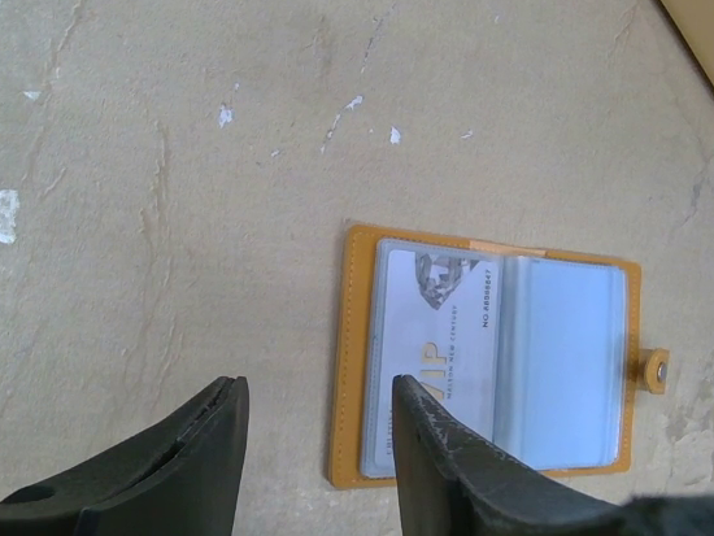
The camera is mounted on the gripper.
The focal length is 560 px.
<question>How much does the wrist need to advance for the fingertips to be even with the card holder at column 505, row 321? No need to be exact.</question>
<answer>0.07 m.</answer>
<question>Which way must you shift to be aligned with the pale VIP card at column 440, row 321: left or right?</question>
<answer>Right.</answer>
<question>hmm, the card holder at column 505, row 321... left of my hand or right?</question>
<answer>Right.</answer>
